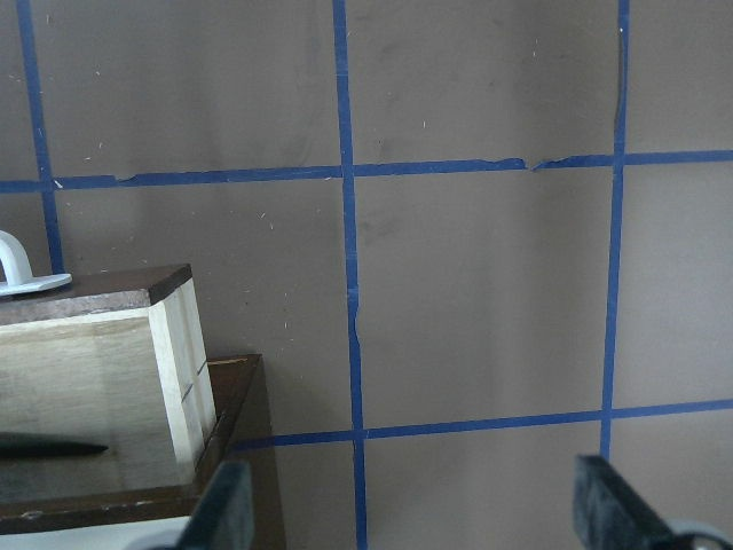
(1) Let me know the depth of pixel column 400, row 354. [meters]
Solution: 0.481 m
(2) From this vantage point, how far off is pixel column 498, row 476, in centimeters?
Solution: 51.3 cm
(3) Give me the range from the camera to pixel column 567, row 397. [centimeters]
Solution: 50.3 cm
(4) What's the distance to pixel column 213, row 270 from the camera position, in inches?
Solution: 17.8 in
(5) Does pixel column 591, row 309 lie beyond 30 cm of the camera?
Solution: Yes
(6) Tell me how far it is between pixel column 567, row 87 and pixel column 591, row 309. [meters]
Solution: 0.198 m
